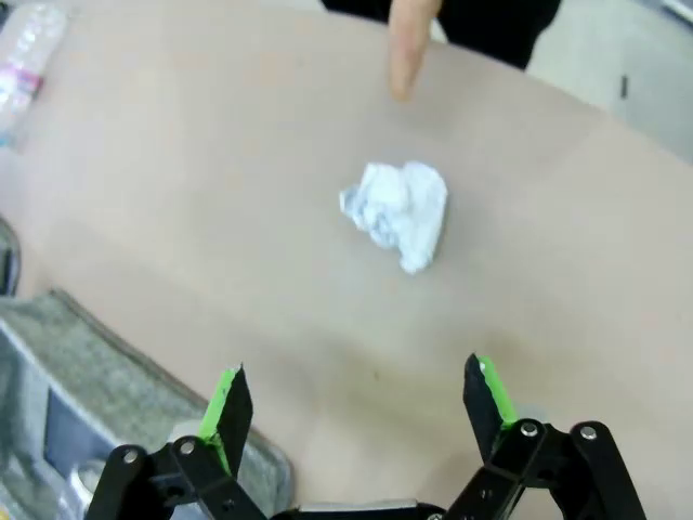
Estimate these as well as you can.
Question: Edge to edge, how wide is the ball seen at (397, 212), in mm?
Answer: 53 mm

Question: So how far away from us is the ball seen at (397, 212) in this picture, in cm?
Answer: 19.8 cm

